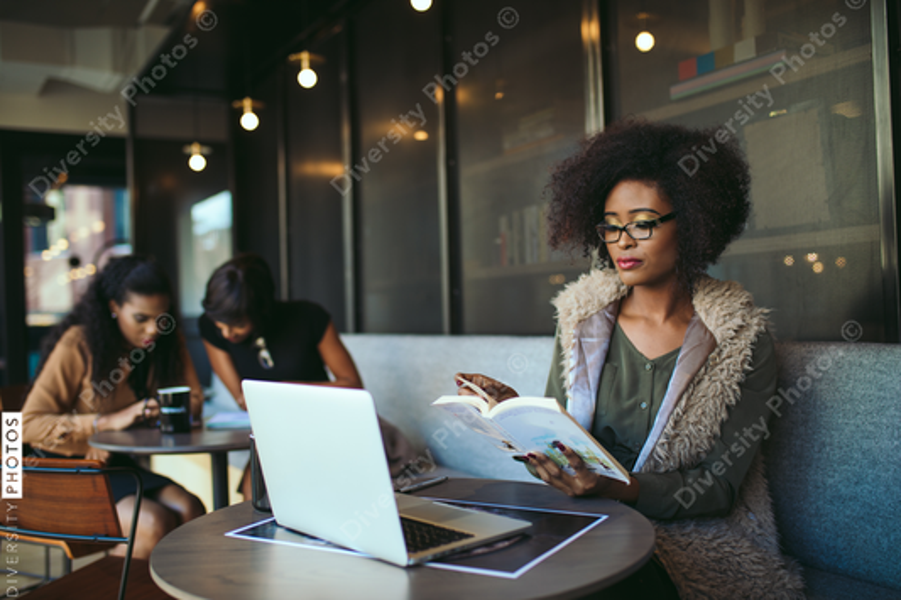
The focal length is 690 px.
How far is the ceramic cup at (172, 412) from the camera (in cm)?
231.2
